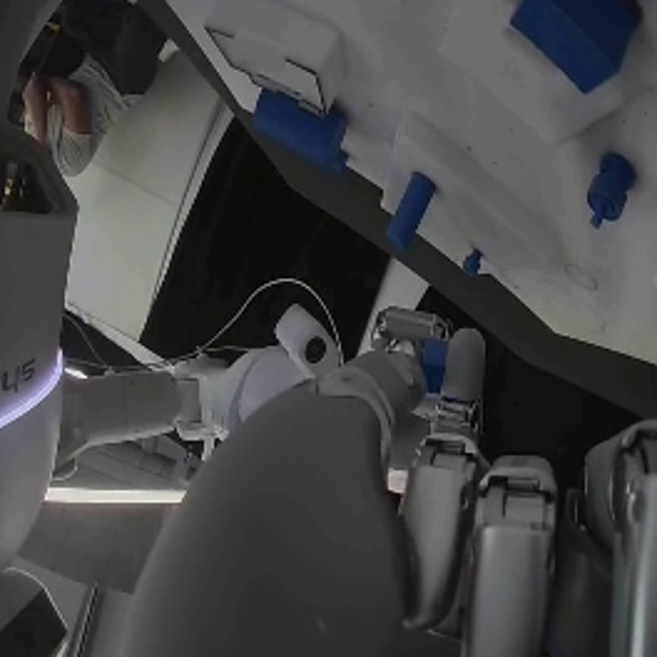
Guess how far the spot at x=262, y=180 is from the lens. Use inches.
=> Approx. 63.0 inches.
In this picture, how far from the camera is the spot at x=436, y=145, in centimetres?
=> Approx. 16.9 centimetres.
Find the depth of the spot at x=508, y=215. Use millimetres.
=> Approx. 164 millimetres.
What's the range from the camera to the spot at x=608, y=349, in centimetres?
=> Approx. 22.6 centimetres.
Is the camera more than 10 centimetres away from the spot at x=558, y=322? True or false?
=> True.
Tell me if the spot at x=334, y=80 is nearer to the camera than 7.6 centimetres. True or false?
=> False.
